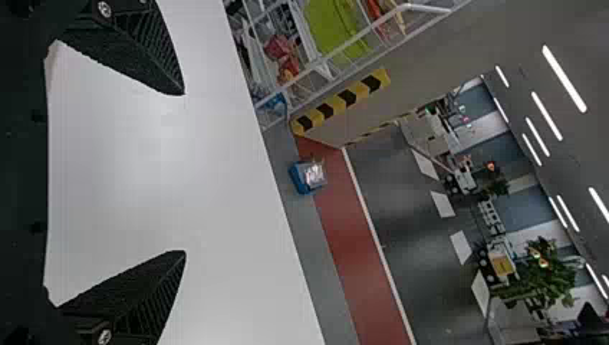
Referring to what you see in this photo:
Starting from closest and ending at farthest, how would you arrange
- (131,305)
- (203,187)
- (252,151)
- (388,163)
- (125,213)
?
(131,305)
(125,213)
(203,187)
(252,151)
(388,163)

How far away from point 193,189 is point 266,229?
11.5cm

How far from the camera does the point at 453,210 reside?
288.21 inches

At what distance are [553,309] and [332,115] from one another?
794.2cm

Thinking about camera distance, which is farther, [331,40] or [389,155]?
[389,155]

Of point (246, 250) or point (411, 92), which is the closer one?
point (246, 250)

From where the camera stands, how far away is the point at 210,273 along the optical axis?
31.7 centimetres

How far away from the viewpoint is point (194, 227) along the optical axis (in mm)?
325

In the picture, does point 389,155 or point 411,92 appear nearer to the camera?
point 411,92

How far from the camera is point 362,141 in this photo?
3918 mm

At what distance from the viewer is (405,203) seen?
14.204 feet

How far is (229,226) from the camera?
36.4 centimetres

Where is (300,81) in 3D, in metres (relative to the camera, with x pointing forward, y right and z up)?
(1.804, -0.048, 0.520)

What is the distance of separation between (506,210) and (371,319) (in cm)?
976.8

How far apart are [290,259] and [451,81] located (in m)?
2.378

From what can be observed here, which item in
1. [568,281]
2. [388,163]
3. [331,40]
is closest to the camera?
[331,40]

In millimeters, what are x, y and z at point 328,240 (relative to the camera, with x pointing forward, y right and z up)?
(2155, 131, -480)

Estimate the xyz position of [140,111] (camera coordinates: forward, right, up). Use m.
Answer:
(0.329, -0.180, 0.063)

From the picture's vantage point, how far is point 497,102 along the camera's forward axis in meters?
9.196

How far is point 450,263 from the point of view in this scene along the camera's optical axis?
4890mm

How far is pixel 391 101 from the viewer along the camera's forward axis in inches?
94.50

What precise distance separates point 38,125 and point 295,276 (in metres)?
0.367

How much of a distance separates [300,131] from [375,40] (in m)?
1.005
